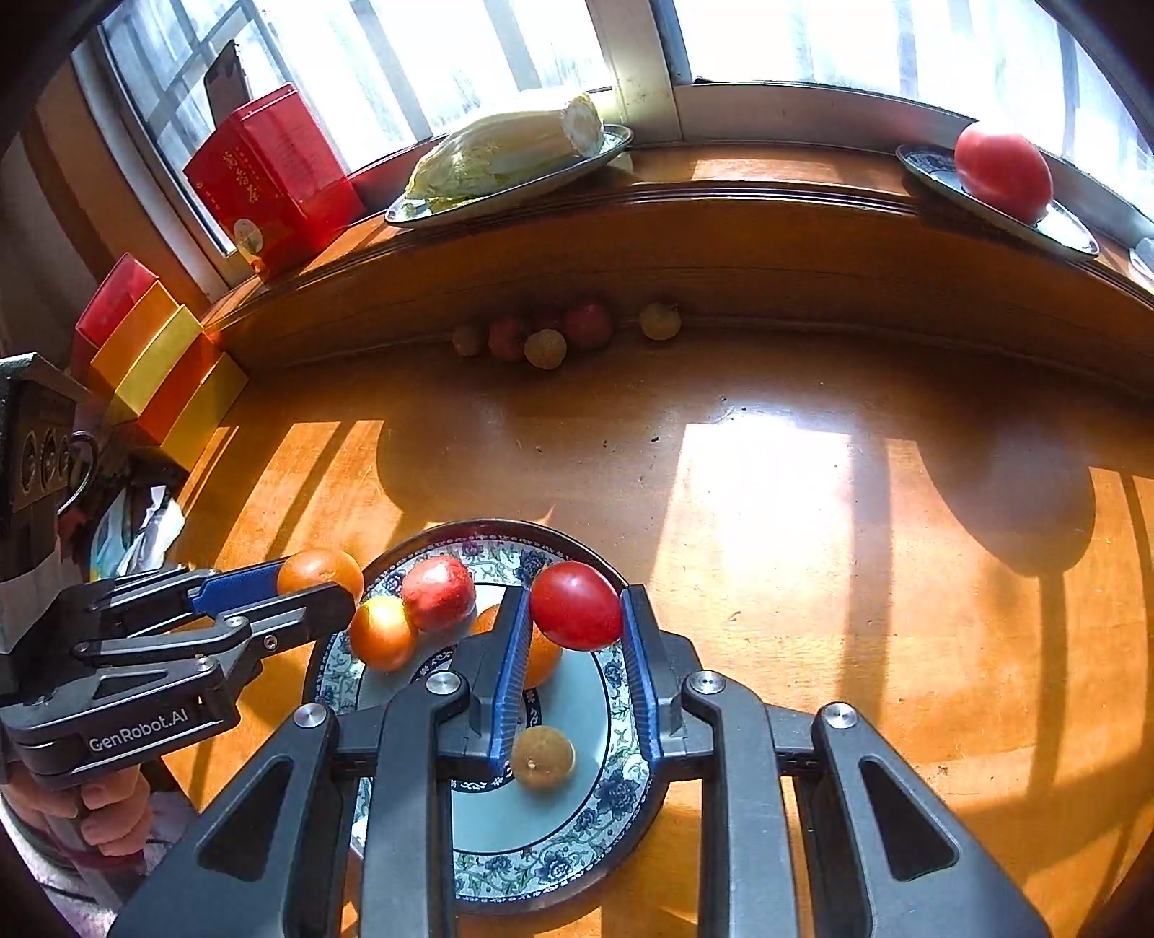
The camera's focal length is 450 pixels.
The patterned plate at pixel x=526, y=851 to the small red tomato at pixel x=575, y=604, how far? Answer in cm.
11.4cm.

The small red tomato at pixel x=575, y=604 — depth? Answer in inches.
4.3in.

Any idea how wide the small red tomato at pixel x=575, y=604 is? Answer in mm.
24mm.

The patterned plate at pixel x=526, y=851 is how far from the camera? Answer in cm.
12.7cm.

